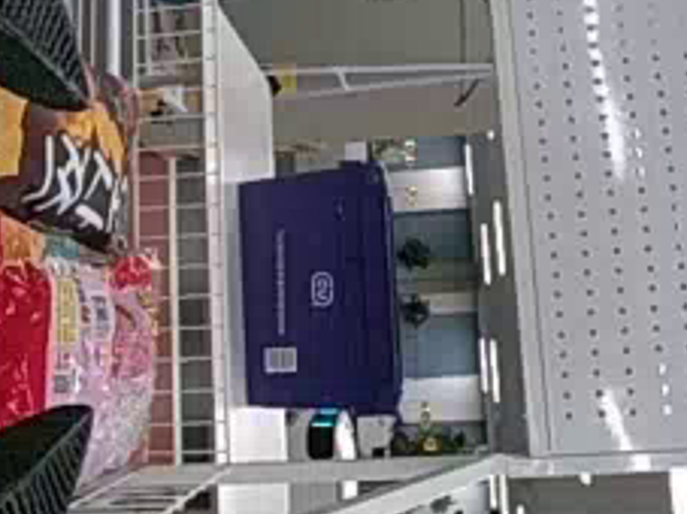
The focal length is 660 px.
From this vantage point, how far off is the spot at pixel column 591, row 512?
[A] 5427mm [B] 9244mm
A
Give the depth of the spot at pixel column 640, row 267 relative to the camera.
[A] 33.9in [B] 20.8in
B
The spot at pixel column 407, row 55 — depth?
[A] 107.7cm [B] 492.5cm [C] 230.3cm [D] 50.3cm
C
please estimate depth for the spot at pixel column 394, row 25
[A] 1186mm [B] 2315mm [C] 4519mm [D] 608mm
B
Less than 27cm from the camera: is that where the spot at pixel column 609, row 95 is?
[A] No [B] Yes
A
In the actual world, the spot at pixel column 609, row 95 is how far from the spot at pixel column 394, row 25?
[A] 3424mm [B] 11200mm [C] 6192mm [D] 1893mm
D
